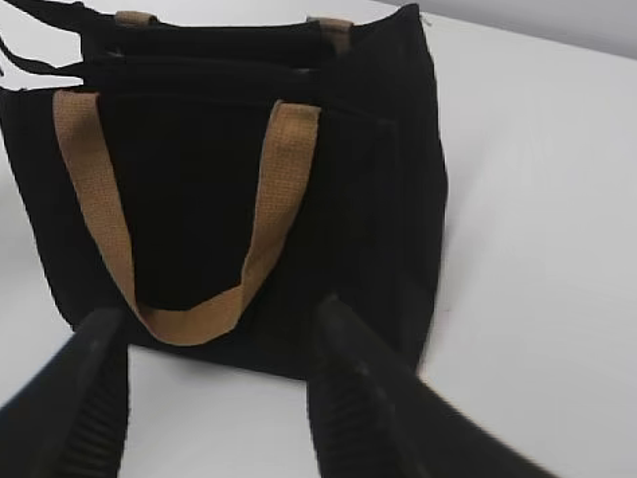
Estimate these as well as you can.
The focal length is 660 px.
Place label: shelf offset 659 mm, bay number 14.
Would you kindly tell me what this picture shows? The picture shows a black tote-style bag with tan straps on a white surface, seen from just behind a dark gripper.
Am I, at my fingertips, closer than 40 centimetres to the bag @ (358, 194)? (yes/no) Yes.
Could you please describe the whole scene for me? A black fabric bag with tan woven handles rests on a plain white surface. One handle hangs down over the front of the bag in a loop. Two dark, blurry gripper fingers reach in from the bottom edge of the view.
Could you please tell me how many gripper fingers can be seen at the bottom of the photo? Two gripper fingers can be seen.
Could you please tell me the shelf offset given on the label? 659 mm
